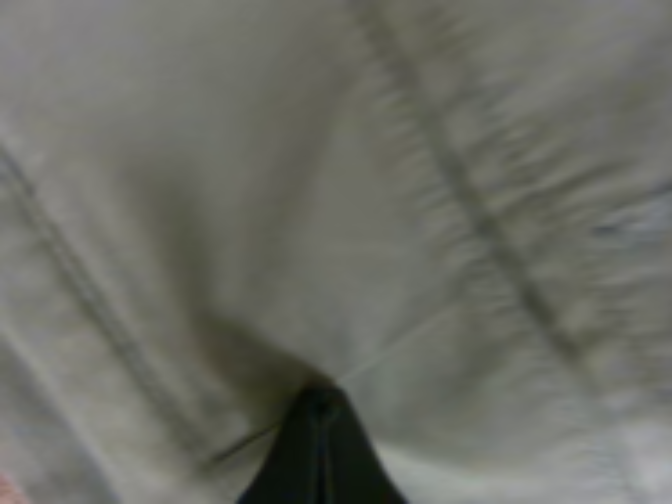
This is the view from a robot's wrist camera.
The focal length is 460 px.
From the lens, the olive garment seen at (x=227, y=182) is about 96 millimetres away.
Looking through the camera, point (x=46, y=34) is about 88 millimetres away.
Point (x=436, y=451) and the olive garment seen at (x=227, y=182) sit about 77 millimetres from each other.
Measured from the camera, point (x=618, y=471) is 109 millimetres away.
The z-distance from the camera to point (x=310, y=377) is 102 millimetres.
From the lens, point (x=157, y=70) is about 91 millimetres away.
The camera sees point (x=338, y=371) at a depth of 102 millimetres.
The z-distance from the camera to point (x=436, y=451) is 105 millimetres.
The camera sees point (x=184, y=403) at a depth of 101 millimetres.
